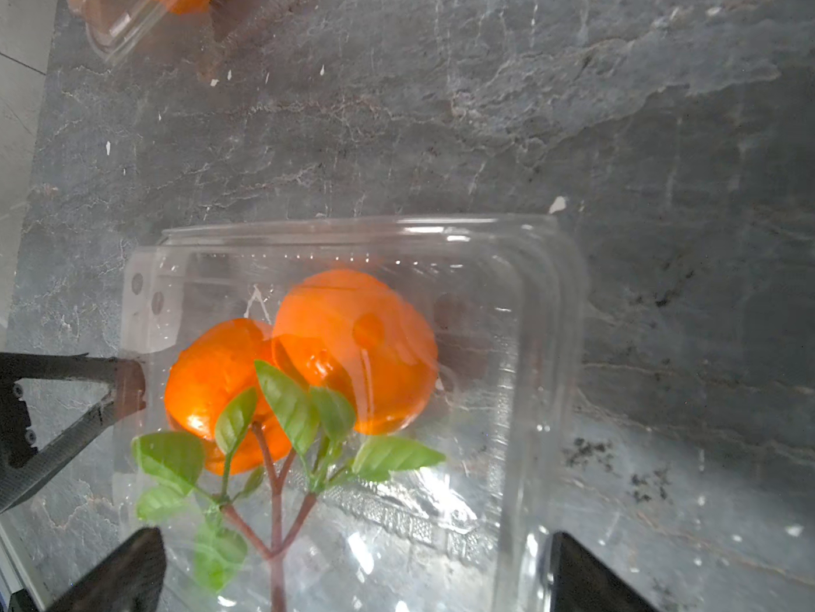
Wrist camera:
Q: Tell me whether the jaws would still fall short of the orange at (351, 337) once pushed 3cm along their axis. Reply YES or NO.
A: YES
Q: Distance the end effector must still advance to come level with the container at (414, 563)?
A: Around 4.5cm
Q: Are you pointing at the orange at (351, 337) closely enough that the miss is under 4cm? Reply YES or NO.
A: YES
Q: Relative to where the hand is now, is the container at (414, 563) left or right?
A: Right
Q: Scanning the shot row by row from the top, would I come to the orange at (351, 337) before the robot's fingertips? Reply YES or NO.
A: YES
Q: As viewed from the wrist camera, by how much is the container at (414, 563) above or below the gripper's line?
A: 7.2cm down
